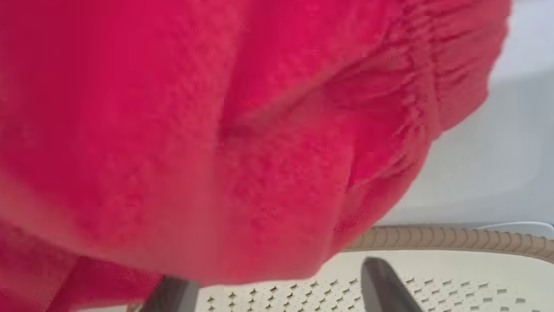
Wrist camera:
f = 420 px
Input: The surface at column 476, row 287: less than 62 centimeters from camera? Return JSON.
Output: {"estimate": true}
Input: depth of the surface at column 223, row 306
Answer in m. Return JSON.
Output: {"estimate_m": 0.249}
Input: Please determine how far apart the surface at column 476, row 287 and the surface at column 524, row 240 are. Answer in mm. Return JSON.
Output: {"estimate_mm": 46}
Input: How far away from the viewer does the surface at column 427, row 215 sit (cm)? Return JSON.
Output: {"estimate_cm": 21.7}
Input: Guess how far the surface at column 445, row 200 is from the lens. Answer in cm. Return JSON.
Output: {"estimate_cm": 20.4}
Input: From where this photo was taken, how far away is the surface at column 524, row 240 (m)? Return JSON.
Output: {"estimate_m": 0.230}
